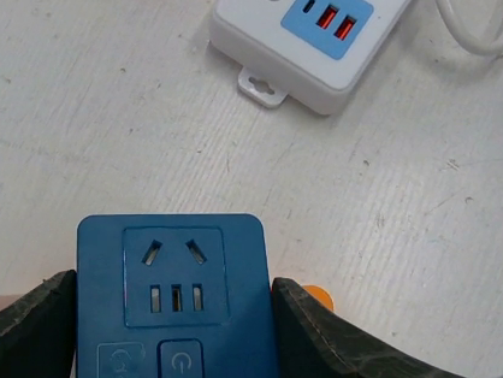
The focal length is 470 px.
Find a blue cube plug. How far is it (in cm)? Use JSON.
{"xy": [177, 336], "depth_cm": 13.8}
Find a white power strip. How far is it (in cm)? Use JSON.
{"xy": [308, 11], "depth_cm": 22.5}
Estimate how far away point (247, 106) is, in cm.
25.1
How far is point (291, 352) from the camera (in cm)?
12.1
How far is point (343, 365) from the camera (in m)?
0.081
